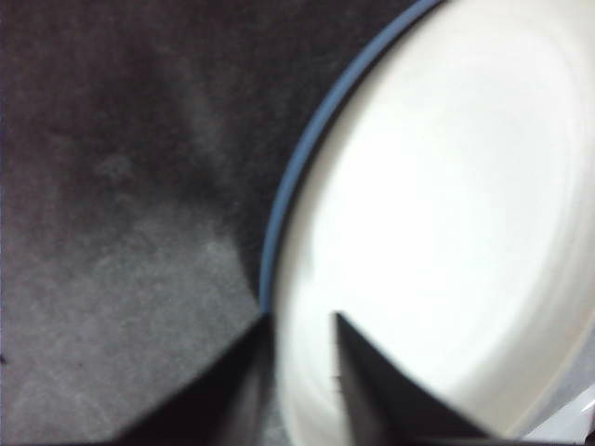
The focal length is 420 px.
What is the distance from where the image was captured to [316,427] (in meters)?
0.170

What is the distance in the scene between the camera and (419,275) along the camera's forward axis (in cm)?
17.2

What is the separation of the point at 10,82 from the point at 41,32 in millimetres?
15

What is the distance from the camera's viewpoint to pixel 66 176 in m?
0.119

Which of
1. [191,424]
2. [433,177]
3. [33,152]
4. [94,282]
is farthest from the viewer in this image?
[433,177]

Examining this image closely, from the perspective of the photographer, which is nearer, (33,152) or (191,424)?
(191,424)

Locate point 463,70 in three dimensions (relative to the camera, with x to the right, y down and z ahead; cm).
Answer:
(5.3, -5.1, 14.1)

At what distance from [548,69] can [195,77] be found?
128 mm

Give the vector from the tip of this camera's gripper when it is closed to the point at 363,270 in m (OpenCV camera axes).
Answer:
(0.021, -0.012, 0.035)

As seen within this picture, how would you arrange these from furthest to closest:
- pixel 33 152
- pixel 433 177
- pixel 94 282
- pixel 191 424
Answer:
pixel 433 177 > pixel 94 282 > pixel 33 152 > pixel 191 424

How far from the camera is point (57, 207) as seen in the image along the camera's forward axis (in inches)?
4.76

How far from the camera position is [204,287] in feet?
0.497

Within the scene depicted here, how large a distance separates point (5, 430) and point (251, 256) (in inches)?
3.89

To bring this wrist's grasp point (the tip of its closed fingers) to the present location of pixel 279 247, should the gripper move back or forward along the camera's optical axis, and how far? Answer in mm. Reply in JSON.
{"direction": "forward", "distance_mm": 30}

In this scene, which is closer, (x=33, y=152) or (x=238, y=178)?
(x=33, y=152)

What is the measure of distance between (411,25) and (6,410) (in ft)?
0.593

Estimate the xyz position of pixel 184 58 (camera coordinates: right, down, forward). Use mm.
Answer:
(-34, -47, 121)

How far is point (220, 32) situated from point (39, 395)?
0.130 meters

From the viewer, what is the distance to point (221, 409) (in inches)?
2.96

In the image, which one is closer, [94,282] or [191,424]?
[191,424]

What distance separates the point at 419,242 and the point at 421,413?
0.099 metres

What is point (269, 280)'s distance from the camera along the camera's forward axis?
16.3 centimetres

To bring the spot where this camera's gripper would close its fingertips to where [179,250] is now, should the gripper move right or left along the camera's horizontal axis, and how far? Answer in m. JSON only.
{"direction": "left", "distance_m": 0.043}

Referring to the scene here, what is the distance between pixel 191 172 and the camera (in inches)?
5.27

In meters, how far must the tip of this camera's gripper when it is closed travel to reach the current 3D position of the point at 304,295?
0.026

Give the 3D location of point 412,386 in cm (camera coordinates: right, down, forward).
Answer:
(2.1, 3.2, 8.2)

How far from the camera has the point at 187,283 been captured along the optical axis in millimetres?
148
